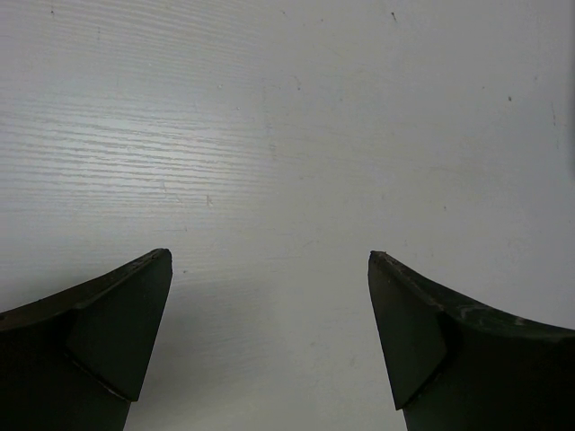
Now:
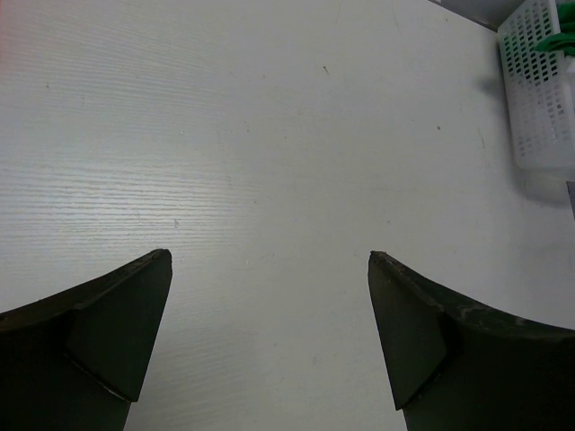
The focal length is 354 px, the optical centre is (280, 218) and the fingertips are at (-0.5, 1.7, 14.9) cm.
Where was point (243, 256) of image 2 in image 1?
[283, 242]
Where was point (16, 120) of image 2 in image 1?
[12, 56]
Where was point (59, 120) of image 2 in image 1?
[68, 60]
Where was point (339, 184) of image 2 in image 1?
[395, 161]
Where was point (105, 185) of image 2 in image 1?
[125, 149]
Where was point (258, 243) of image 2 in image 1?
[301, 228]
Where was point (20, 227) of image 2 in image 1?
[19, 199]
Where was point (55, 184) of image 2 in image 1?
[62, 145]
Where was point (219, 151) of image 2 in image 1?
[264, 112]
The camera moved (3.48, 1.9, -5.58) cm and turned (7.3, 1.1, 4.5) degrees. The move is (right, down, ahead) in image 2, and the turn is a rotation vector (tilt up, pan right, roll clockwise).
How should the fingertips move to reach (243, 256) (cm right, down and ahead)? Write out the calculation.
Match in image 1: (283, 242)
Lens distortion: small
Without the rotation = (283, 242) rotated by (-7.3, -1.1, -4.5) degrees = (280, 288)
Disparity in x = 280 − 243 = 37 px
Pixels from centre = 280 − 280 = 0 px
Depth = (focal length × move right − pixels from centre × move ahead) ÷ disparity = (354 × 3.48 − 0 × (-5.58)) ÷ 37 = (1231.92 − 0) ÷ 37 = 1231.92 ÷ 37 = 33.3 cm
Right of the camera = (x − centre x) × depth ÷ focal length = (243 − 280) × 33.3 ÷ 354 = -3.5 cm
Down from the camera = (y − centre y) × depth ÷ focal length = (256 − 218) × 33.3 ÷ 354 = 3.6 cm
Offset = (right, down, depth) − fingertips = (-3.5, 3.6, 33.3) − (-0.5, 1.7, 14.9) = (-3.0, 1.9, 18.4) cm
Between the fingers? no
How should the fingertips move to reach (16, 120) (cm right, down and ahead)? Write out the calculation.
Match in image 1: (12, 56)
Lens distortion: small
Without the rotation = (12, 56) rotated by (-7.3, -1.1, -4.5) degrees = (4, 127)
Disparity in x = 4 − 16 = -12 px
Pixels from centre = 4 − 280 = -276 px
Depth = (focal length × move right − pixels from centre × move ahead) ÷ disparity = (354 × 3.48 − (-276) × (-5.58)) ÷ (-12) = (1231.92 − 1540.08) ÷ (-12) = -308.16 ÷ (-12) = 25.7 cm
Right of the camera ≈ -19.4 cm
Down from the camera ≈ -7.3 cm
Offset = (right, down, depth) − fingertips = (-19.4, -7.3, 25.7) − (-0.5, 1.7, 14.9) = (-18.9, -9.0, 10.8) cm
Between the fingers? no
